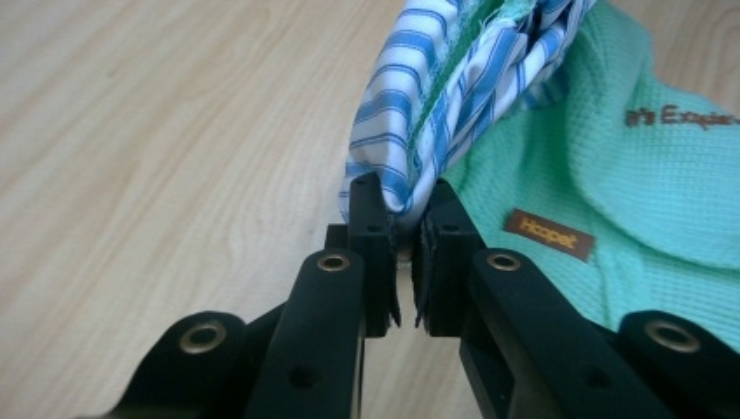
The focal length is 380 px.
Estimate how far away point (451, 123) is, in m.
0.093
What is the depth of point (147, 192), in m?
0.182
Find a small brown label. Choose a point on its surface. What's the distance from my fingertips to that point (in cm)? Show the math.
Where the fingertips would meet: pixel (404, 231), depth ≈ 11.2 cm
Small brown label: pixel (569, 240), depth ≈ 13.9 cm
Forward = object depth − fingertip depth = 13.9 − 11.2 = 2.7 cm
Right of the fingertips ≈ 6.4 cm
Down from the fingertips ≈ 0.5 cm
Distance = √(forward² + right² + down²) = √(2.7² + 6.4² + 0.5²) = 7.0 cm
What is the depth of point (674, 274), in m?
0.130
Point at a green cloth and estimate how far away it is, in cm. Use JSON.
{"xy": [615, 161], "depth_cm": 14.7}
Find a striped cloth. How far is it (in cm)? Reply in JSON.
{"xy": [468, 51], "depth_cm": 9.1}
